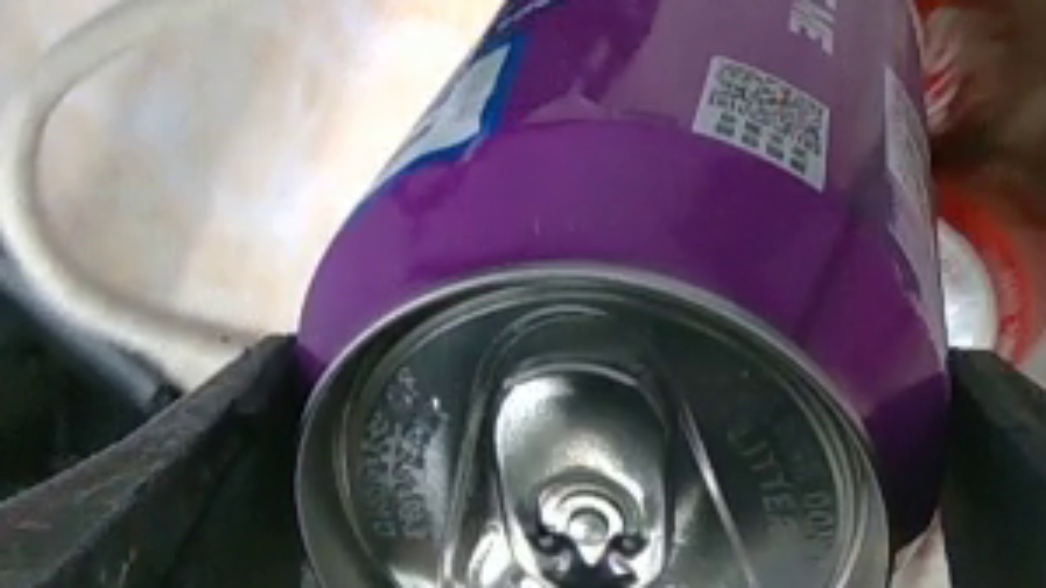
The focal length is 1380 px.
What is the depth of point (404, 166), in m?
0.131
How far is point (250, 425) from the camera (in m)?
0.115
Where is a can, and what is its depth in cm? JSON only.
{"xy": [620, 330], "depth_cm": 11.8}
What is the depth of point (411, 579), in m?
0.132
